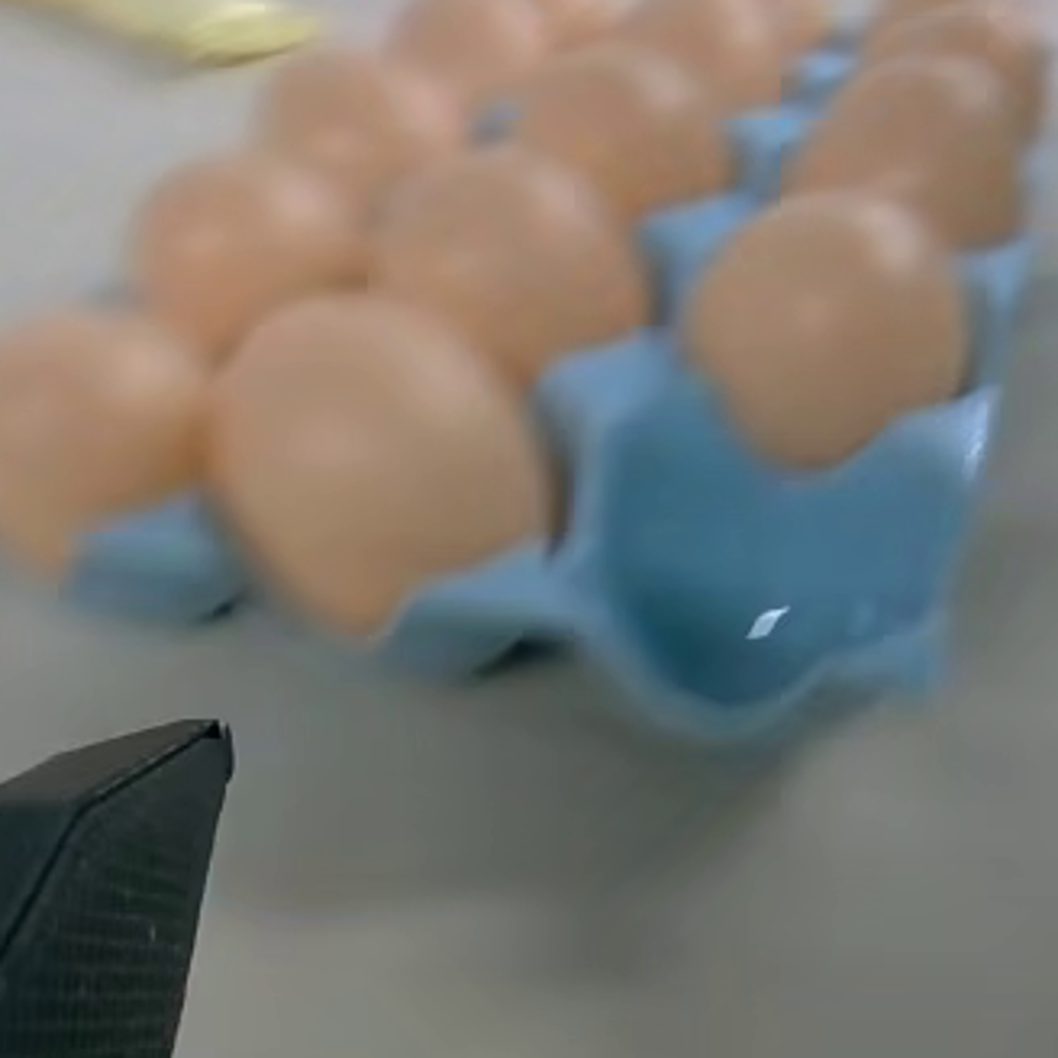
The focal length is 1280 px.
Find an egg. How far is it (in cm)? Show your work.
Pixel: (375, 462)
Edge pixels: (232, 526), (499, 375)
Size in pixels = √((499 - 232)² + (526 - 375)²) = 307 px
Physical size ≈ 3.9 cm
Distance = focal length · physical size / size in pixels = 1280 · 3.9 / 307 = 16.3 cm
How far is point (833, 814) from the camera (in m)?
0.159
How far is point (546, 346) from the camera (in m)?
0.183
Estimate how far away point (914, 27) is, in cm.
25.4
